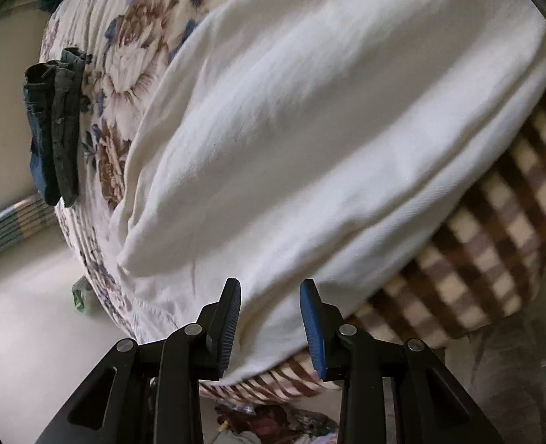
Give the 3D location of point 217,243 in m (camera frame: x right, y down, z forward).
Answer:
(-0.042, 0.016, 0.170)

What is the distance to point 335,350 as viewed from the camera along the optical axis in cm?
7.2

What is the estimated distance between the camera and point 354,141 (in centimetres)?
10.6

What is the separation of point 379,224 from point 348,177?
1.09 inches

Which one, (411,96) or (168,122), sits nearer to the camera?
(411,96)

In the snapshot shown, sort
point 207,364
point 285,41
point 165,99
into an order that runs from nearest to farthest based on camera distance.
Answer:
point 207,364
point 285,41
point 165,99

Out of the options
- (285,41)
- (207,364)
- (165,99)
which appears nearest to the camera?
(207,364)

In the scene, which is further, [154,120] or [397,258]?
[154,120]

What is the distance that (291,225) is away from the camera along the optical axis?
13.1 centimetres

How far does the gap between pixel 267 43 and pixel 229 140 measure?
69 millimetres

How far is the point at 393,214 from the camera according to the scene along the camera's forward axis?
0.323 feet

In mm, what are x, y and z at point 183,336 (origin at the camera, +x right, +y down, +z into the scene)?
(-33, 42, 72)

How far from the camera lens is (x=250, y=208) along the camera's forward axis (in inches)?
5.75

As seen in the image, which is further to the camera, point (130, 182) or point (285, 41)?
point (130, 182)

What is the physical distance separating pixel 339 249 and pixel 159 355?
0.098 metres

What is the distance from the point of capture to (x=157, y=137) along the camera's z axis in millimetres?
178

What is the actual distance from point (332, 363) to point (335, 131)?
0.103 metres

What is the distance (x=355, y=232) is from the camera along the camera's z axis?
0.367 ft

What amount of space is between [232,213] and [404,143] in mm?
113

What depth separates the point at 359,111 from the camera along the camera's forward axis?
9.9 cm

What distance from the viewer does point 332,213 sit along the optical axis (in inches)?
4.36

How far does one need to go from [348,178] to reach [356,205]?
15mm

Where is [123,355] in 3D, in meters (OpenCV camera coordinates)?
(-0.053, 0.047, 0.059)
